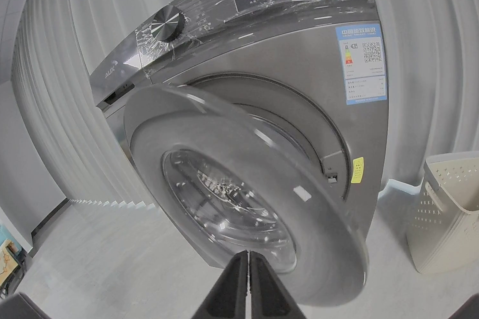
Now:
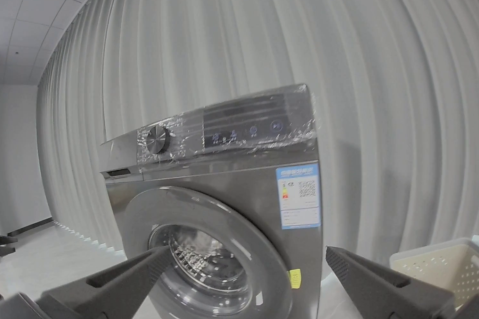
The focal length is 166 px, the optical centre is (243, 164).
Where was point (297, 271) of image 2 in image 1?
[361, 161]
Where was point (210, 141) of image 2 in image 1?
[245, 2]
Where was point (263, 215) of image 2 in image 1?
[321, 88]
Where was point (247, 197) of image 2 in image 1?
[301, 67]
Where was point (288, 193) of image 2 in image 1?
[351, 57]
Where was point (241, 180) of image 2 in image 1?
[292, 46]
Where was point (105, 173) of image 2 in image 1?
[103, 104]
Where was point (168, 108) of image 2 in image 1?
hidden
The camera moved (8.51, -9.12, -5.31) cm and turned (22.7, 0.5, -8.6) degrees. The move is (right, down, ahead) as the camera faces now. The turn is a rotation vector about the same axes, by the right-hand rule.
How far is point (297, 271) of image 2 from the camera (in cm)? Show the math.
Same point in image 1: (361, 161)
Lens distortion: too large to triangulate
Depth ≈ 28.3 cm
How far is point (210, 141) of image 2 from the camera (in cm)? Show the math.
Same point in image 1: (245, 2)
Lens distortion: too large to triangulate
Depth ≈ 28.8 cm
